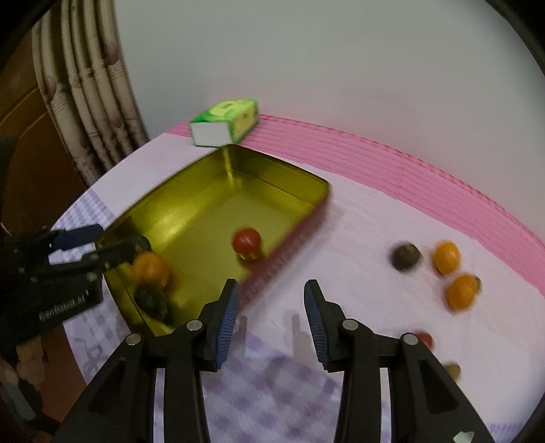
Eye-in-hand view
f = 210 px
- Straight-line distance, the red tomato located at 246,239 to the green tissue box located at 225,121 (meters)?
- around 0.248 m
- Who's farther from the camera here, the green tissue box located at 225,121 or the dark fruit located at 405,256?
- the green tissue box
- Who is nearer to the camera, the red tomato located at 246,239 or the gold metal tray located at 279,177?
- the red tomato
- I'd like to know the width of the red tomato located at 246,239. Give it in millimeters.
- around 30 mm
